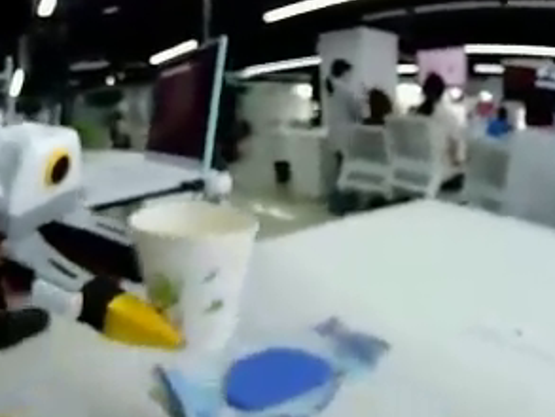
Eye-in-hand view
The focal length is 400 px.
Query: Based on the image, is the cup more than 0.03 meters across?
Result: yes
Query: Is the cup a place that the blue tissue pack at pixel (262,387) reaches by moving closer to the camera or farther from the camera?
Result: closer
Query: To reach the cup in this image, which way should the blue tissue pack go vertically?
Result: up
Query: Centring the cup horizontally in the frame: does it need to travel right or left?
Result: right
